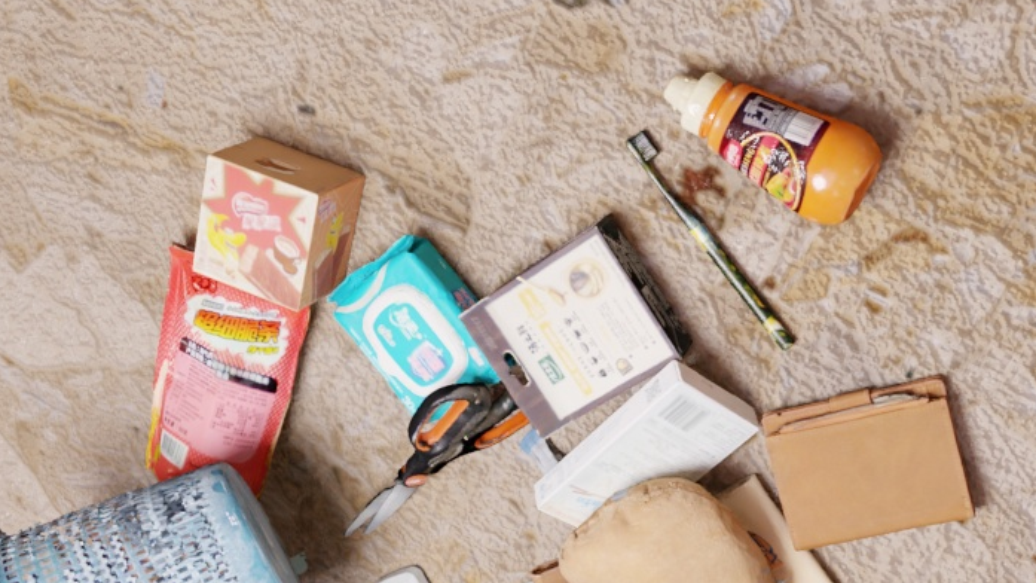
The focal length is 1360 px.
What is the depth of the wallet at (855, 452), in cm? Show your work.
Edges: (775, 486), (960, 444)
True size ≈ 13.4 cm
Size in the image = √((960 − 775)² + (486 − 444)²) = 190 px
Distance = focal length × true size ÷ size in the image = 1360 × 13.4 ÷ 190 = 95.9 cm
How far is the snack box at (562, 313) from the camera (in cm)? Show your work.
Edges: (501, 381), (654, 280)
True size ≈ 13.3 cm
Size in the image = √((654 − 501)² + (381 − 280)²) = 183 px
Distance = focal length × true size ÷ size in the image = 1360 × 13.3 ÷ 183 = 98.8 cm
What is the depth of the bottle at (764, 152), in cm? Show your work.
Edges: (662, 97), (875, 178)
True size ≈ 15.0 cm
Size in the image = √((875 − 662)² + (178 − 97)²) = 228 px
Distance = focal length × true size ÷ size in the image = 1360 × 15.0 ÷ 228 = 89.5 cm
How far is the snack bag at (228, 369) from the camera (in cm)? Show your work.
Edges: (192, 250), (157, 479)
True size ≈ 18.9 cm
Size in the image = √((192 − 157)² + (479 − 250)²) = 232 px
Distance = focal length × true size ÷ size in the image = 1360 × 18.9 ÷ 232 = 110.8 cm
